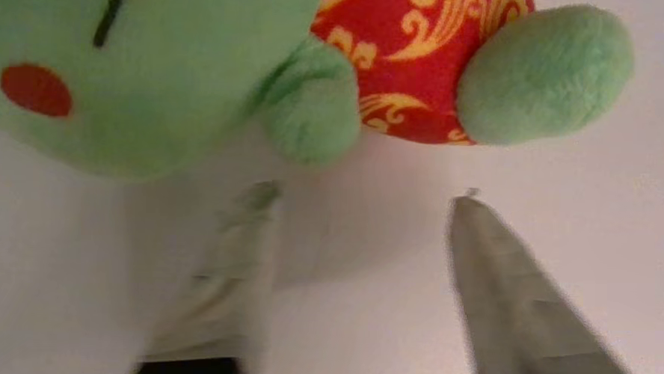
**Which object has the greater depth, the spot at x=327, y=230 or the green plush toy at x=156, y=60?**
The spot at x=327, y=230.

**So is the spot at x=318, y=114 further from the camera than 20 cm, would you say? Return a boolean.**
False

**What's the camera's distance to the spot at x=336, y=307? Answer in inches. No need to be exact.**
Approx. 6 in.

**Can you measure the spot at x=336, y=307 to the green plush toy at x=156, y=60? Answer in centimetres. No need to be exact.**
Approx. 8 cm.

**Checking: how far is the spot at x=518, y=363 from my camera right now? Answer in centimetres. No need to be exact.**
Approx. 9 cm.

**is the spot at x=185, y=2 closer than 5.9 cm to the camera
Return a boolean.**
False

